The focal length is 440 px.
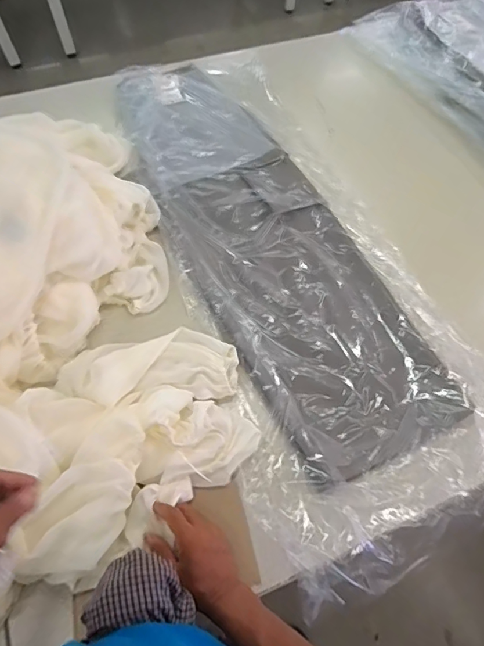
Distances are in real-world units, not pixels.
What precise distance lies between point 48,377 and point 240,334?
0.309 m

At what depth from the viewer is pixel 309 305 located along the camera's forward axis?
78.0cm

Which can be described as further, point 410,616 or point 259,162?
point 410,616

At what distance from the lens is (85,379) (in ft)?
2.197

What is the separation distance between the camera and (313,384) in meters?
0.708

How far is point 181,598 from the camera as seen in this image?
482 mm

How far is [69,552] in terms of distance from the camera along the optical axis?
0.547m

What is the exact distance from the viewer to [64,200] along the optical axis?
69.3cm

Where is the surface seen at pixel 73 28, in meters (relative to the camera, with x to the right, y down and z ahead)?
(-0.892, -1.562, 2.308)

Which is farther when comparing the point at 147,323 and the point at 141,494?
the point at 147,323

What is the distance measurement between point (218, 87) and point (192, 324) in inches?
25.21

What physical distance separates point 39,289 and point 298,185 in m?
0.540

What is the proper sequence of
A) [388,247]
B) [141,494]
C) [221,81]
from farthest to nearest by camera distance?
[221,81], [388,247], [141,494]

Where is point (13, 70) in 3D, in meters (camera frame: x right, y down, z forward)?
(-1.132, -1.248, 2.161)

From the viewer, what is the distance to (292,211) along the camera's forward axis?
0.856 m

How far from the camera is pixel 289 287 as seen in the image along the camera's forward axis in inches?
31.23

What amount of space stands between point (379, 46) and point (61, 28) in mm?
1769

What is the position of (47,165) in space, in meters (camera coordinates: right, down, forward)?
(-0.306, -0.249, 0.693)

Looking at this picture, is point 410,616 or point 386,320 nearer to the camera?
point 386,320

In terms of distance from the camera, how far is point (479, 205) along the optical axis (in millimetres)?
933

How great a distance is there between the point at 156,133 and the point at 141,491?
733 millimetres

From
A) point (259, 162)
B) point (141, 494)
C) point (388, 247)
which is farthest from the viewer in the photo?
point (259, 162)

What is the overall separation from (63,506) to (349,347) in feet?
1.587
